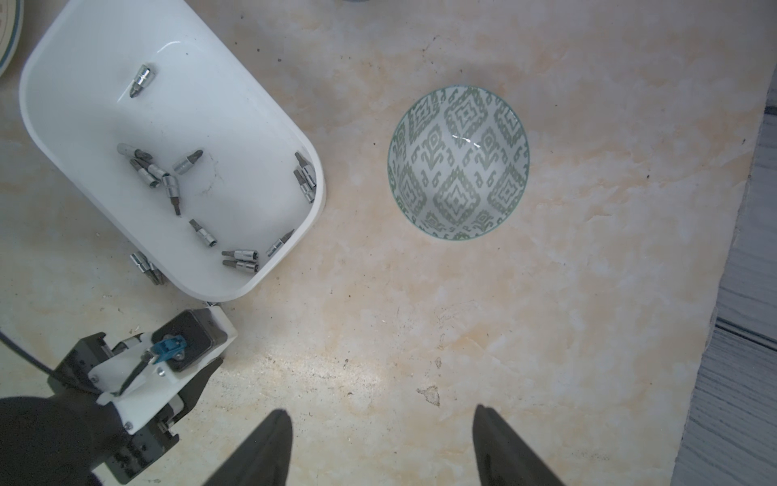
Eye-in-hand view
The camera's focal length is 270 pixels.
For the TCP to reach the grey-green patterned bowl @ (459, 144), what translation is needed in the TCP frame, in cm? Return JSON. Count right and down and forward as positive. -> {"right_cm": 7.3, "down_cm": -6.1, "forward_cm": 22.4}
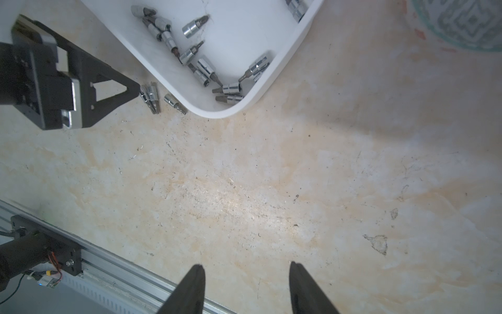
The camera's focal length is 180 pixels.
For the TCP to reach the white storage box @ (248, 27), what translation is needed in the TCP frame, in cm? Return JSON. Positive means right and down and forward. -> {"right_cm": -0.1, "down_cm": -12.9, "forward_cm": 17.8}
